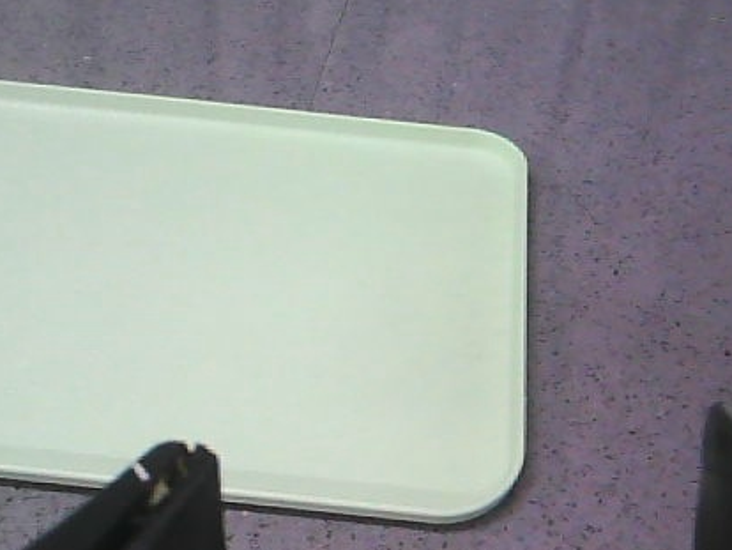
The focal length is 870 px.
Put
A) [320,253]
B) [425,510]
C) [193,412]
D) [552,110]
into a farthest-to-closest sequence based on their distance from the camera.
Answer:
[552,110] → [320,253] → [193,412] → [425,510]

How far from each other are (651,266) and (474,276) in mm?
95

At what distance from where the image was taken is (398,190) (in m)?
0.487

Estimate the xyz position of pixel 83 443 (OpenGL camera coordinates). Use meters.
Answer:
(-0.113, -0.067, -0.364)

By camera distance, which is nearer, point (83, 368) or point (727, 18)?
point (83, 368)

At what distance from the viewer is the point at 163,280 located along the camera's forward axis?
432 mm

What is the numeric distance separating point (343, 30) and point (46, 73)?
7.86 inches

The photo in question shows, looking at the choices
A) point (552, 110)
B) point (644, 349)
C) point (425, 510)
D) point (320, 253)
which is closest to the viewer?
point (425, 510)

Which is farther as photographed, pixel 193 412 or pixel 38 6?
pixel 38 6

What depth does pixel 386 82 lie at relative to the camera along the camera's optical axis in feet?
1.895

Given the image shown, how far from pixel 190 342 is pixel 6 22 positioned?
348 mm

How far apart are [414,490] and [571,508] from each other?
6.3 cm

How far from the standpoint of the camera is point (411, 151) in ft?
1.686

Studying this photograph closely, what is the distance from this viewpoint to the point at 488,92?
22.44 inches

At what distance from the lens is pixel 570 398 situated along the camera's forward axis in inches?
15.01

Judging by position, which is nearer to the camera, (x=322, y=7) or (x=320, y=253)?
(x=320, y=253)

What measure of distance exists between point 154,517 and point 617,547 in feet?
0.895

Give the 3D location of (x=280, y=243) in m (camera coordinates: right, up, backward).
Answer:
(-0.044, 0.016, -0.452)

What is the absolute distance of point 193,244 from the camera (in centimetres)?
45.0

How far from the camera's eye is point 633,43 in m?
0.622

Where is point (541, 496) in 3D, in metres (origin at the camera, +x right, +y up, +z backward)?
(0.070, -0.088, -0.346)

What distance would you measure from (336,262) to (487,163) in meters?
0.122

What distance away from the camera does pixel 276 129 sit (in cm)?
52.6
